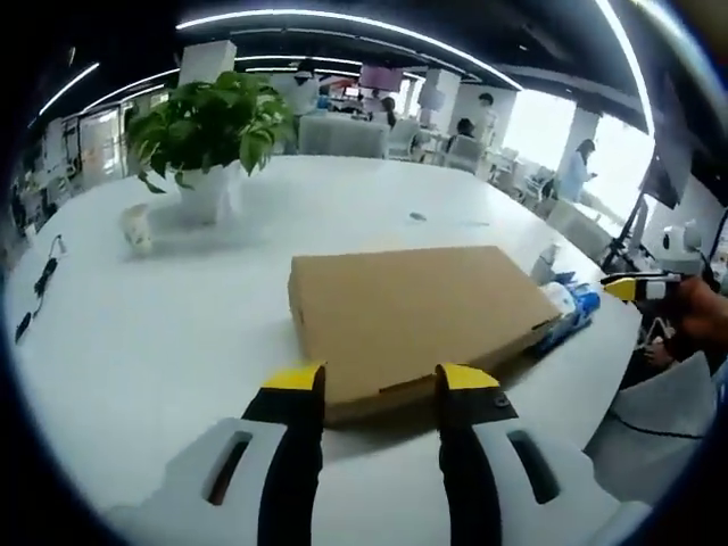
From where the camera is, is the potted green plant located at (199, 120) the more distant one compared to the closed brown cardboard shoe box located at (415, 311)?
Yes.
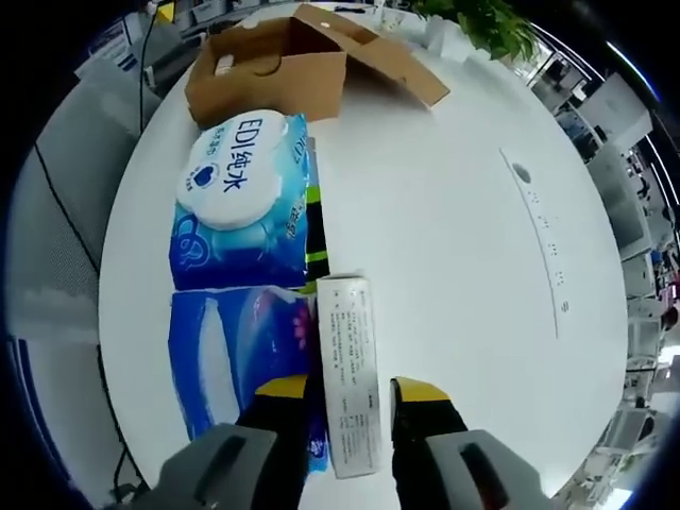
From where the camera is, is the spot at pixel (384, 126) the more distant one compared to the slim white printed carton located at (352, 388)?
Yes.
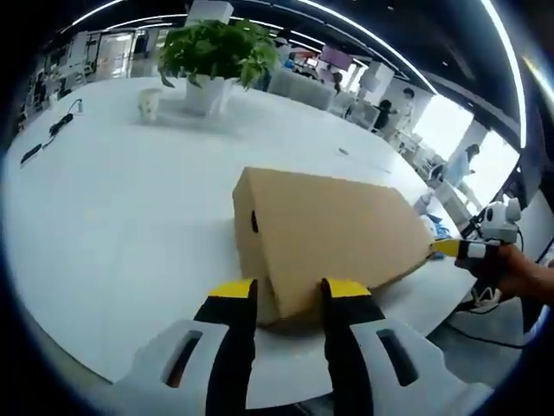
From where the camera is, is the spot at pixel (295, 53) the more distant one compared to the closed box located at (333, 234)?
Yes.
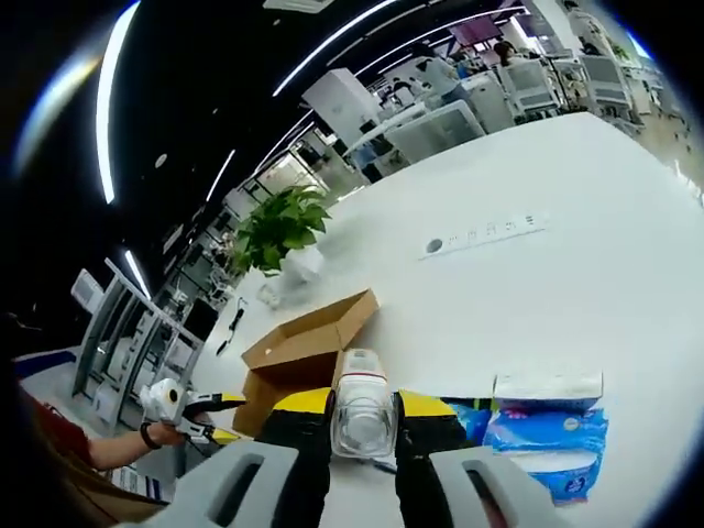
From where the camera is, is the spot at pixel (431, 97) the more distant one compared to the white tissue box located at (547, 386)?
Yes.
